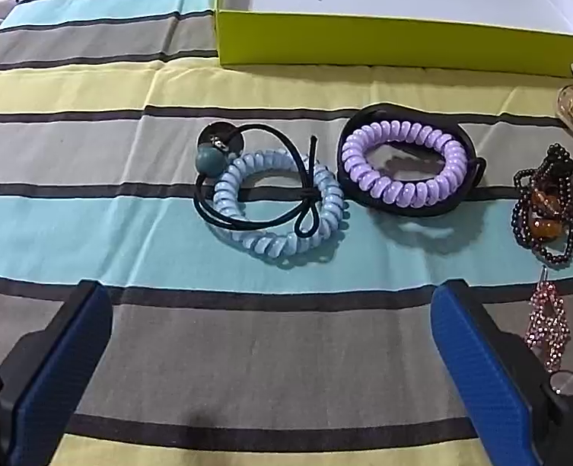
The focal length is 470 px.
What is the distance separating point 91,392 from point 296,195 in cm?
11.3

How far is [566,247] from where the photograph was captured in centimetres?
18.0

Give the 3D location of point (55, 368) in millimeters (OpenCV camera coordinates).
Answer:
(-46, 29, 84)

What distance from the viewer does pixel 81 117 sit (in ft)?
0.733

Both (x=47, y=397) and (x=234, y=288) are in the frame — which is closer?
(x=47, y=397)

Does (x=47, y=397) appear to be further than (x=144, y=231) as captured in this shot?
No

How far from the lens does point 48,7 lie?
300mm

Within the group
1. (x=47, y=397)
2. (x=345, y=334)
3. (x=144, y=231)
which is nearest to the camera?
(x=47, y=397)

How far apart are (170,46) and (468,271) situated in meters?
0.213

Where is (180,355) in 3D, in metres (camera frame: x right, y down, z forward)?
(-0.035, 0.042, 0.154)

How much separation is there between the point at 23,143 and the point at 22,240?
65 millimetres

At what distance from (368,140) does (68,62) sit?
19.3cm

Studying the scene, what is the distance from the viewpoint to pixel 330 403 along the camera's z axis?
0.146 m

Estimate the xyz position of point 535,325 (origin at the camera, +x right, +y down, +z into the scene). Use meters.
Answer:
(0.094, 0.038, 0.159)

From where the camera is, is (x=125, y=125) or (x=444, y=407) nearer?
(x=444, y=407)

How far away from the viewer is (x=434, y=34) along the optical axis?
23.1 centimetres

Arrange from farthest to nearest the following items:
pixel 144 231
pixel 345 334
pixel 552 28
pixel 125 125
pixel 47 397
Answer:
pixel 552 28
pixel 125 125
pixel 144 231
pixel 345 334
pixel 47 397

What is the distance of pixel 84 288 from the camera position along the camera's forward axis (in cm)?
10.8

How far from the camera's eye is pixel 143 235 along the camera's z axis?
0.182m

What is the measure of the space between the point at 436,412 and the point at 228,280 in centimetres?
8.8

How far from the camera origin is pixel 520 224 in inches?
7.26

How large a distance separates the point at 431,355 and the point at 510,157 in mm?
115

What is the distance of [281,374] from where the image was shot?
15.2 centimetres
